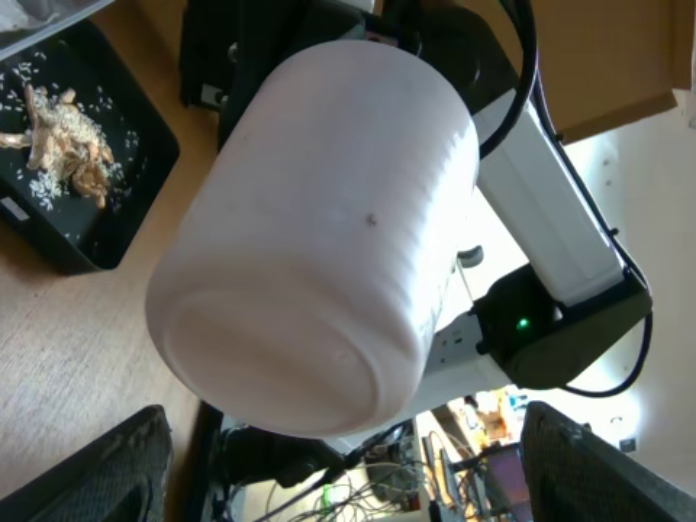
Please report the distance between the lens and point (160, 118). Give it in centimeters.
About 61.6 centimeters
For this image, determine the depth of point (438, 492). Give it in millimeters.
About 1581 millimeters
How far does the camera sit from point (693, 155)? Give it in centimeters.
About 284.0 centimeters
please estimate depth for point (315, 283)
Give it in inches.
About 3.2 inches
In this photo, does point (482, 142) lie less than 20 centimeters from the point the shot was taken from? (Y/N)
N
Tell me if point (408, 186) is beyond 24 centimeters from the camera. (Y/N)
N
